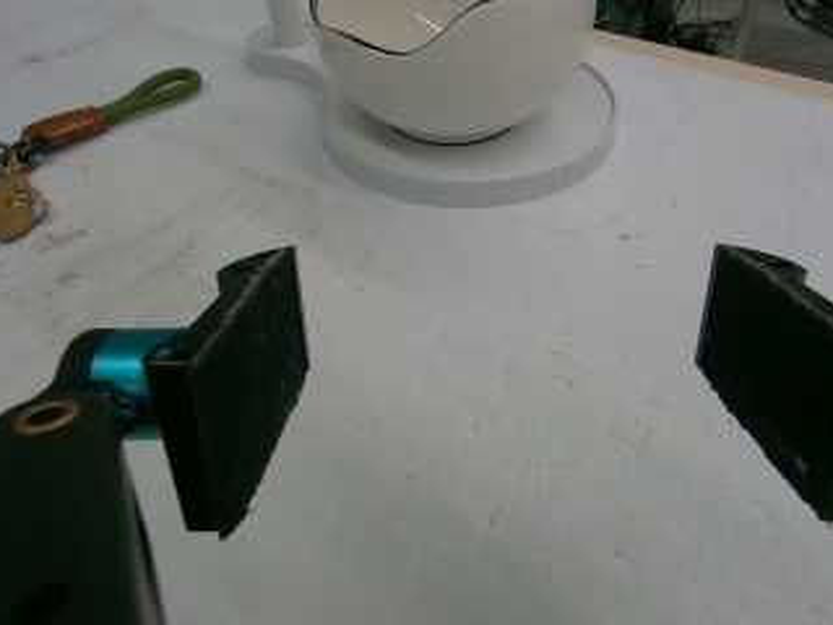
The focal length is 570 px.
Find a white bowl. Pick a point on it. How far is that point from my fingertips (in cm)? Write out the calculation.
Where the fingertips would meet: pixel (502, 345), depth ≈ 11.2 cm
White bowl: pixel (451, 66), depth ≈ 22.9 cm
Forward = object depth − fingertip depth = 22.9 − 11.2 = 11.7 cm
Right of the fingertips ≈ -1.1 cm
Down from the fingertips ≈ -10.6 cm
Straight-line distance = √(forward² + right² + down²) = √(11.7² + (-1.1)² + (-10.6)²) = 15.8 cm
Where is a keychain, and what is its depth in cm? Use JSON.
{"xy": [1, 204], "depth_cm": 27.2}
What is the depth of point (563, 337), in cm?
21.8
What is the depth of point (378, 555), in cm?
16.3
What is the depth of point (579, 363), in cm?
21.0
